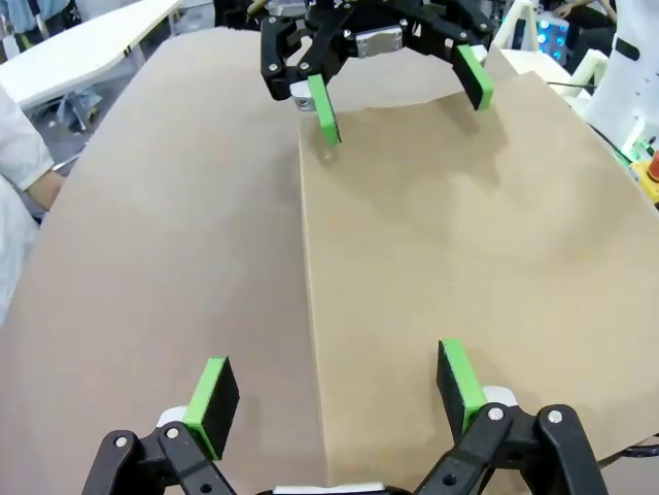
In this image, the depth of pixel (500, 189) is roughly 0.197 m.
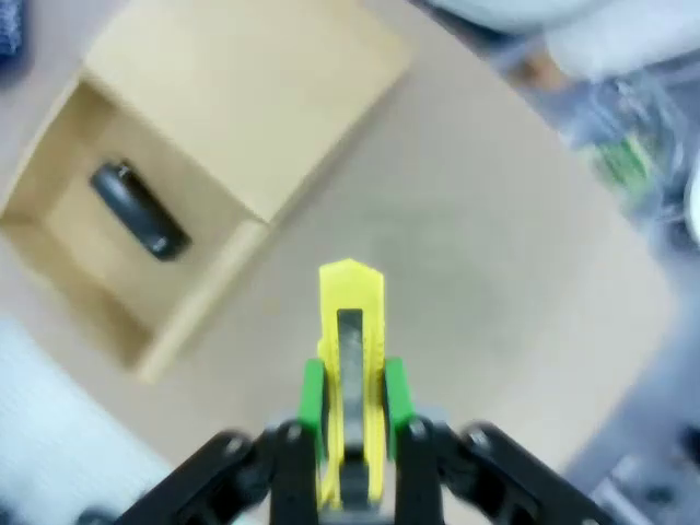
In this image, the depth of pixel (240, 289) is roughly 0.387 m.
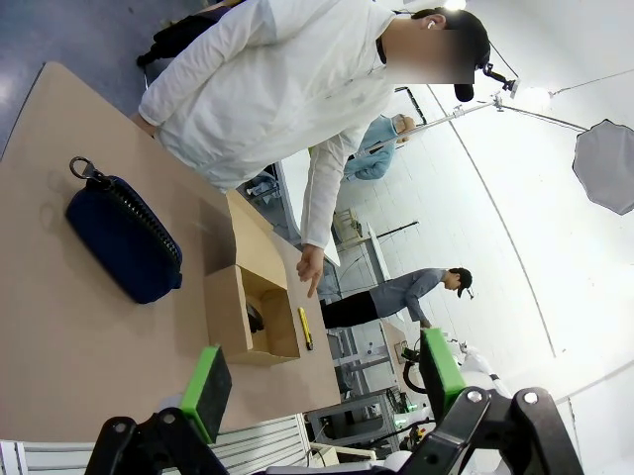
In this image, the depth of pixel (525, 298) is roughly 3.745 m.
